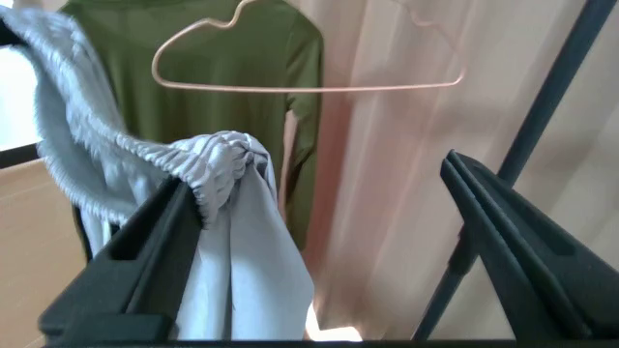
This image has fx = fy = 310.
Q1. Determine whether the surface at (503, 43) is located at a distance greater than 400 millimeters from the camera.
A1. Yes

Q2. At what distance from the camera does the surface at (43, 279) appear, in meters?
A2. 1.090 meters

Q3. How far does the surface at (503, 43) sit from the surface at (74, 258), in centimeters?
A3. 148.8 centimeters

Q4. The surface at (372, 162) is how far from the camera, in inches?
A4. 28.6 inches

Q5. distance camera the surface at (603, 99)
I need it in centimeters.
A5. 46.9 centimeters

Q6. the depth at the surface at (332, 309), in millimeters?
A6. 1024 millimeters

